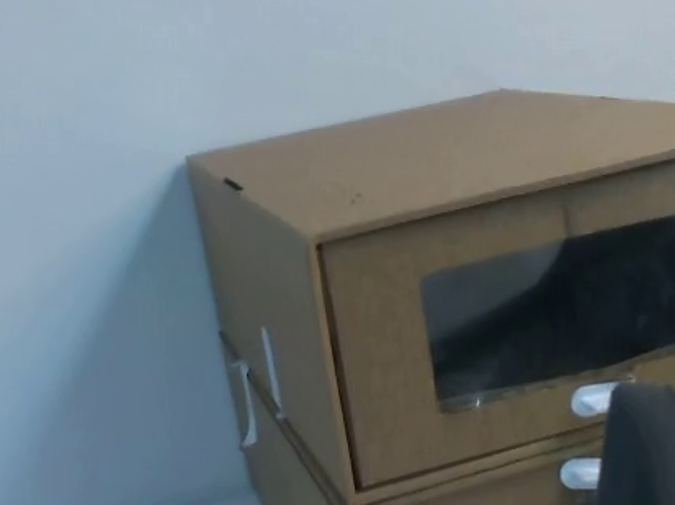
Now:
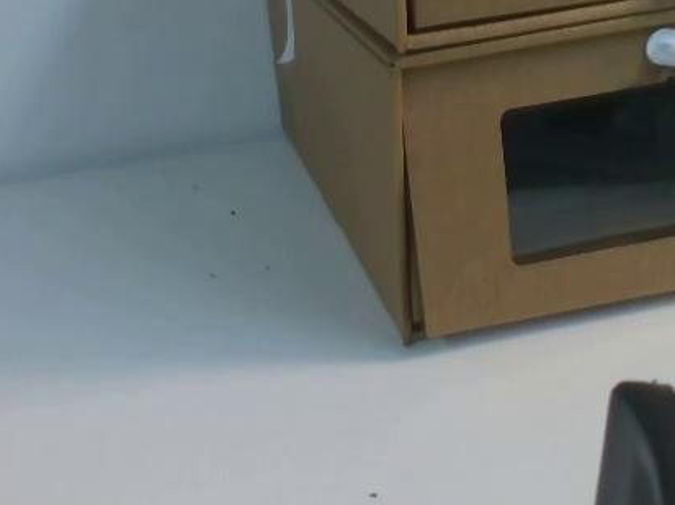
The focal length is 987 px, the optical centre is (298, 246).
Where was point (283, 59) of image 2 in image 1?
[247, 441]
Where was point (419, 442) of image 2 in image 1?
out of view
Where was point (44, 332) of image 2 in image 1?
out of view
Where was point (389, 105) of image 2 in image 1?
out of view
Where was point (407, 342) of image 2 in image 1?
out of view
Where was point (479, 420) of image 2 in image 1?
out of view
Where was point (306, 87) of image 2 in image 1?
[270, 471]
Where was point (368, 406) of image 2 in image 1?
out of view
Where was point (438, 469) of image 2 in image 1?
out of view
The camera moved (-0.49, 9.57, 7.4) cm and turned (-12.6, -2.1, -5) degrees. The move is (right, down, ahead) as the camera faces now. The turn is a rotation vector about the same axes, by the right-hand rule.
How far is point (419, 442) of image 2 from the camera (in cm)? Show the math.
Match in image 1: out of view, so can't triangulate
Depth ≈ 39.5 cm
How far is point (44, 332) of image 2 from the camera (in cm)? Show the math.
Match in image 1: out of view, so can't triangulate
Depth ≈ 50.0 cm
